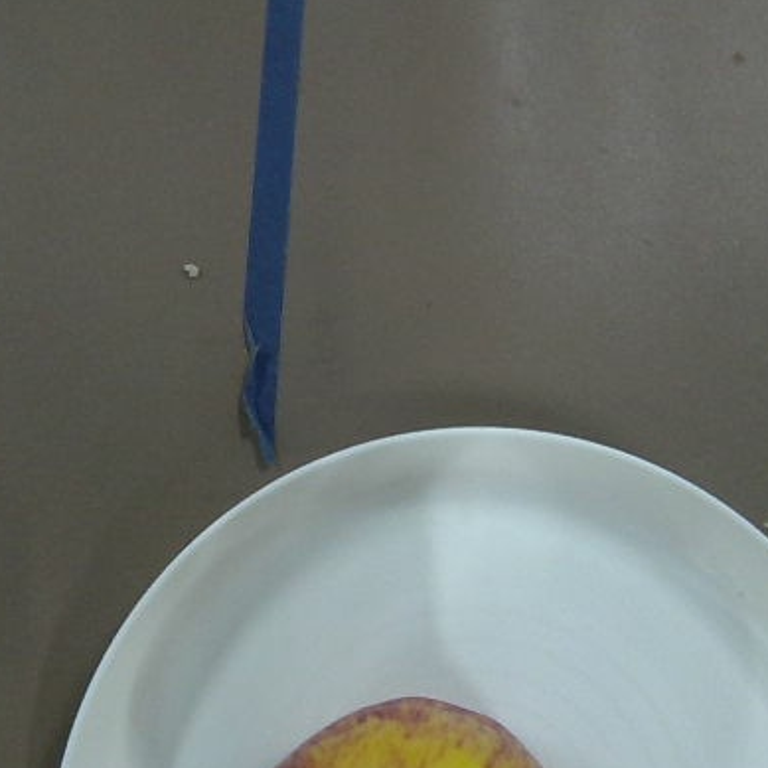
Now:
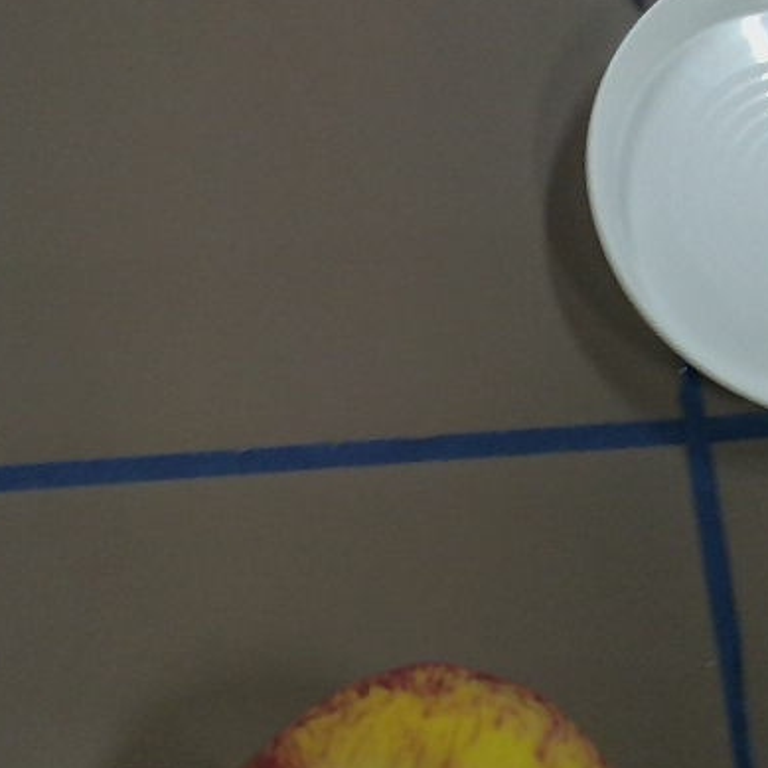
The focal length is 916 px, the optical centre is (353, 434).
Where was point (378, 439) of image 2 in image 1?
out of view
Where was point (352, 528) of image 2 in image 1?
out of view
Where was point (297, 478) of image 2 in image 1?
out of view
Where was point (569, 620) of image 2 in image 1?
out of view
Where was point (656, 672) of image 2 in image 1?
out of view
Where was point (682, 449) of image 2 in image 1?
out of view
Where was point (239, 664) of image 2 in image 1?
out of view
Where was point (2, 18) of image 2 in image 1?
out of view
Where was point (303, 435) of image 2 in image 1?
out of view
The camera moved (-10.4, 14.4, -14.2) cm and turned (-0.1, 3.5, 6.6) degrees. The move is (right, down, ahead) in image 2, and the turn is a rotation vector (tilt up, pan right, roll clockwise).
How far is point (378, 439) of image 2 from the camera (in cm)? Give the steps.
Same point in image 1: out of view, so can't triangulate
Estimated depth ≈ 34.2 cm
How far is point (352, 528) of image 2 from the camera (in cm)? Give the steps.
Same point in image 1: out of view, so can't triangulate
Estimated depth ≈ 33.8 cm
